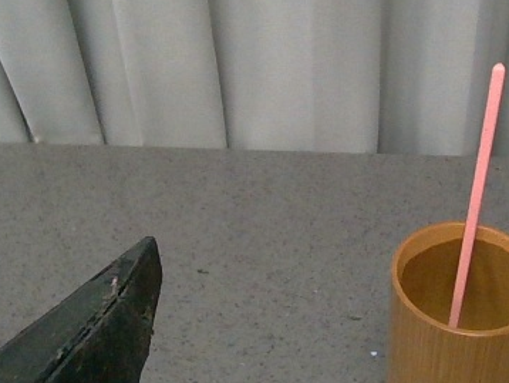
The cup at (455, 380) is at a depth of 28.8 cm.
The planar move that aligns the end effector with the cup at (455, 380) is 5.3 cm right and 18.7 cm down.
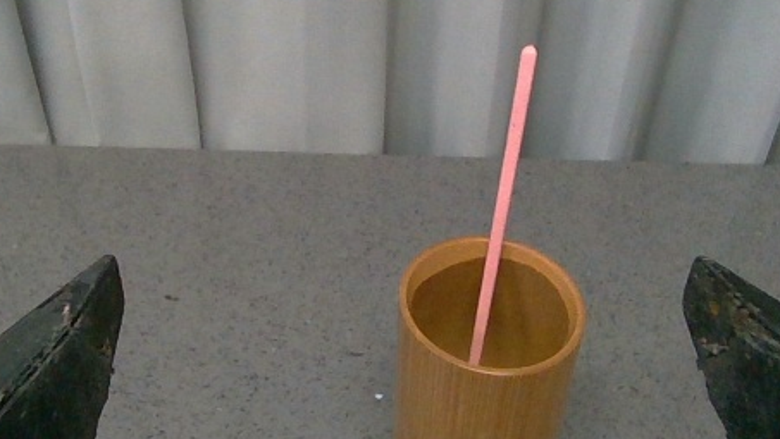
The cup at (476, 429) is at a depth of 28.8 cm.
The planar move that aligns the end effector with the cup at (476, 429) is 5.2 cm right and 18.8 cm down.
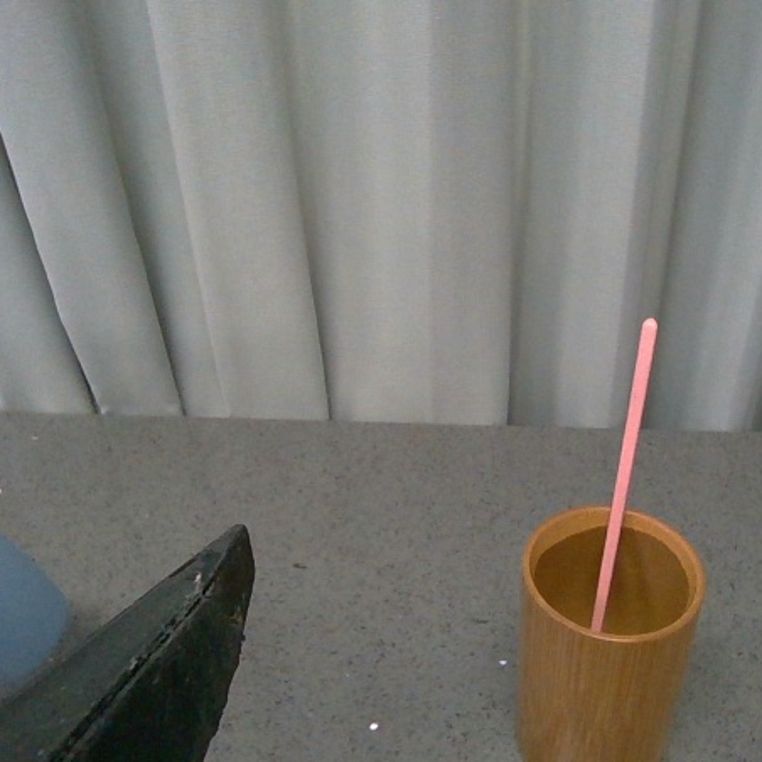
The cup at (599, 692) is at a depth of 28.6 cm.
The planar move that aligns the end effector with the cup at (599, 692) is 5.2 cm right and 18.4 cm down.
